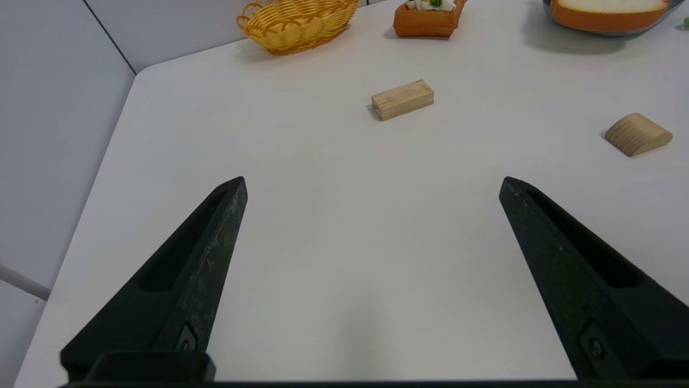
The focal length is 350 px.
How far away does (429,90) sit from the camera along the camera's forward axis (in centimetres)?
36.5

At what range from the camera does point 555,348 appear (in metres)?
0.205

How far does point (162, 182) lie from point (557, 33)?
0.489 meters

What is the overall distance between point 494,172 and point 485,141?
40 mm

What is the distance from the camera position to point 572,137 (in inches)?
12.08

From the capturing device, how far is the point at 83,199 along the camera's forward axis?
37.6 cm

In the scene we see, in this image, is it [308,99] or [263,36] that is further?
[263,36]

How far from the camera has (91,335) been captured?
0.065 metres

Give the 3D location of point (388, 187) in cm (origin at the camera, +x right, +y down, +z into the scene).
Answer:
(4.0, -0.8, 30.9)

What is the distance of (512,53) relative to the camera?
40.6 centimetres

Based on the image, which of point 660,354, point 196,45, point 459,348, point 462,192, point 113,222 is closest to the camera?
point 660,354

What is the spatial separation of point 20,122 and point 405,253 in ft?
1.222

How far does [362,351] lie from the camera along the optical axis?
22.4 cm

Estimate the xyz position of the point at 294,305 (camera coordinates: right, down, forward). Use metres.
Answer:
(-0.036, 0.079, 0.253)

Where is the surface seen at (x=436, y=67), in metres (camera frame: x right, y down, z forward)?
(0.111, -0.155, 0.415)

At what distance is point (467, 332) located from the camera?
0.220 m

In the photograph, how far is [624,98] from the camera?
1.068 ft

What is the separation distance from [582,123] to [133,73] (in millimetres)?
637

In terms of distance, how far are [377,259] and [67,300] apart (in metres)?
0.265

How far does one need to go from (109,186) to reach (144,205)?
6.9 centimetres

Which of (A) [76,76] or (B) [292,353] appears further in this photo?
(A) [76,76]

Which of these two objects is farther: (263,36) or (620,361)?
(263,36)

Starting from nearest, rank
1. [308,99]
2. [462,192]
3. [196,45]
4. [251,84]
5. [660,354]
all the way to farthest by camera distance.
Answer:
[660,354], [462,192], [308,99], [251,84], [196,45]
